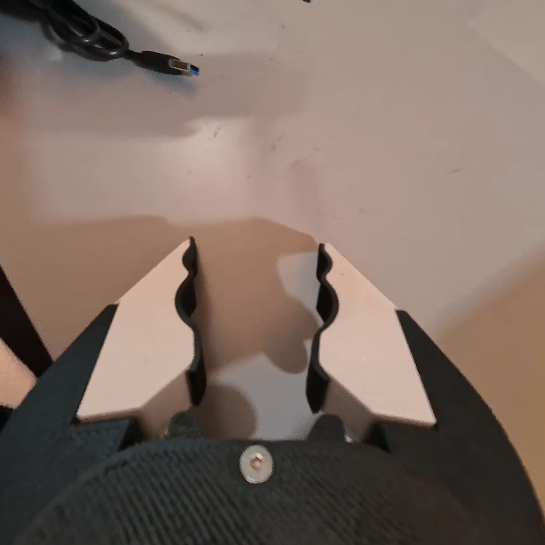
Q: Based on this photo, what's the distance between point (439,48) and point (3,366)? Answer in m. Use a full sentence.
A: The direct distance between point (439,48) and point (3,366) works out to 0.368 m.
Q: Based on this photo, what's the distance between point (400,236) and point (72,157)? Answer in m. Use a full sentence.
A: The direct distance between point (400,236) and point (72,157) works out to 0.195 m.
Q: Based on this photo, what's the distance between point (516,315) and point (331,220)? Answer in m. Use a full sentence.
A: The direct distance between point (516,315) and point (331,220) works out to 0.111 m.
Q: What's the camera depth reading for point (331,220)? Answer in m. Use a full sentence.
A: From the viewpoint of this photo, point (331,220) is 0.164 m away.
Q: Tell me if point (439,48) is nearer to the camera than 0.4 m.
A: yep
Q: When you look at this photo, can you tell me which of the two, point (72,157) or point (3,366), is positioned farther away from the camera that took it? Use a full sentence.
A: As for point (72,157) and point (3,366), the farther away is point (3,366).
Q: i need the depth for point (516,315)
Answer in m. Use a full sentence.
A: Point (516,315) has a depth from the camera of 0.161 m.
